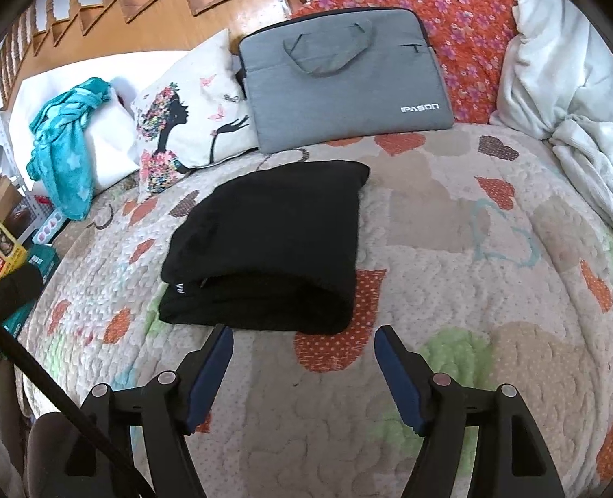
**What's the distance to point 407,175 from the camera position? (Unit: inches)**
Close to 11.2 in.

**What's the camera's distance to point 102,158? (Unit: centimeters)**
It's roughly 53.9 cm from the lens.

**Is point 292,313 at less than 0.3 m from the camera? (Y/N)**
Y

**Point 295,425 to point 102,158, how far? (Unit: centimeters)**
83.6 cm

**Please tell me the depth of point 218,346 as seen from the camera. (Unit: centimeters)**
9.3 cm.

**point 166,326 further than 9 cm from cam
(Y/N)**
Y

